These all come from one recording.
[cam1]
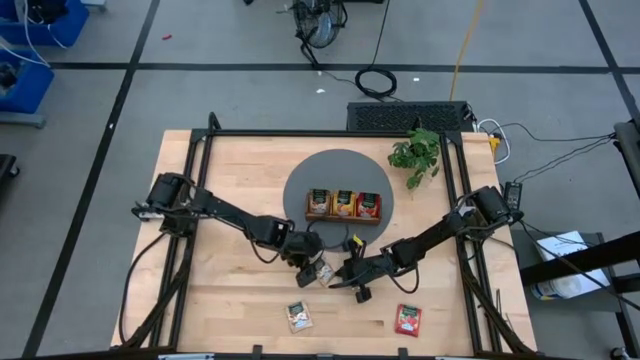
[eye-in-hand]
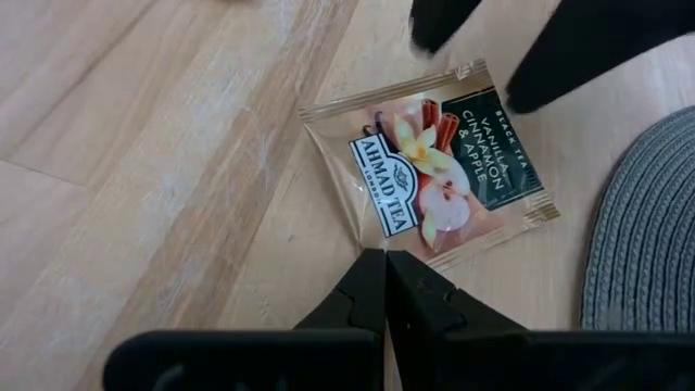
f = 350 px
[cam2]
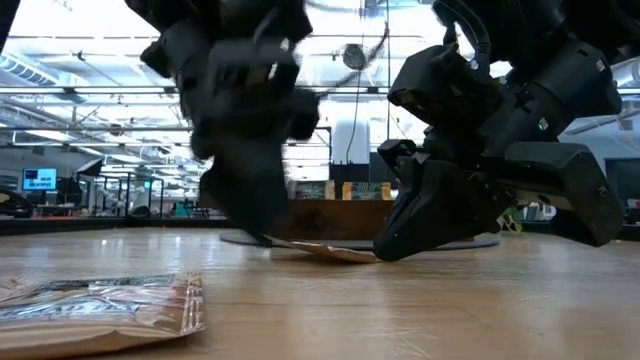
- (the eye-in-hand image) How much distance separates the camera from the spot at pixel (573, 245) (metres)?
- Roughly 0.127 metres
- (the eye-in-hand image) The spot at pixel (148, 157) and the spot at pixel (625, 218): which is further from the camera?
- The spot at pixel (625, 218)
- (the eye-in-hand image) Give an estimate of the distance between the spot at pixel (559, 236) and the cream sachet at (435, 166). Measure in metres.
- Roughly 0.053 metres
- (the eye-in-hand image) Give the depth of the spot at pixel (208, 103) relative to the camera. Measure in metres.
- Roughly 0.119 metres
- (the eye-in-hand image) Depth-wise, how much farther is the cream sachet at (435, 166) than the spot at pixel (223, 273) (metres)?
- Roughly 0.027 metres
